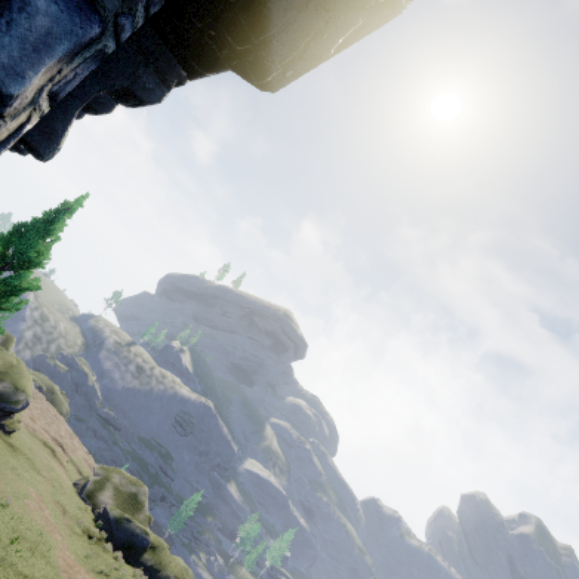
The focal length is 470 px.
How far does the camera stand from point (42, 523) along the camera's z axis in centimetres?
3450

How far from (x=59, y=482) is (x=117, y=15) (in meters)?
55.0

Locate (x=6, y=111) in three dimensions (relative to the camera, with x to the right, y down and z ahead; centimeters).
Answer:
(-94, -59, 143)

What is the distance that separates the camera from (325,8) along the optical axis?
1.65m

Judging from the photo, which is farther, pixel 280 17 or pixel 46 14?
pixel 280 17

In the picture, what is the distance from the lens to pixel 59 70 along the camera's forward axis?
1515 mm

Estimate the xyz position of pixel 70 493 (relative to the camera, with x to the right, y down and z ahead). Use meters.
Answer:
(-22.09, 20.11, 46.41)

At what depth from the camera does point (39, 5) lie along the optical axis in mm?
1312

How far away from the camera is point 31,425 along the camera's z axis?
60446 millimetres

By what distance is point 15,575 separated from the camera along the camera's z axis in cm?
2550

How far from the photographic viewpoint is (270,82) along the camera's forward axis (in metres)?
1.84

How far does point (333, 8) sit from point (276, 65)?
0.28 meters

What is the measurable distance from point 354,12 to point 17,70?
1.24 m

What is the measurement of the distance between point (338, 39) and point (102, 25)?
0.91 meters

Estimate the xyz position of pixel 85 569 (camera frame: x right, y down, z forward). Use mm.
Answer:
(-14818, 19778, 33823)

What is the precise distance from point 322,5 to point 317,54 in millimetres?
246

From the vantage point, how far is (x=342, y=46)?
6.34ft

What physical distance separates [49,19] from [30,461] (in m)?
54.5

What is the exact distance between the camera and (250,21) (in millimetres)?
1565
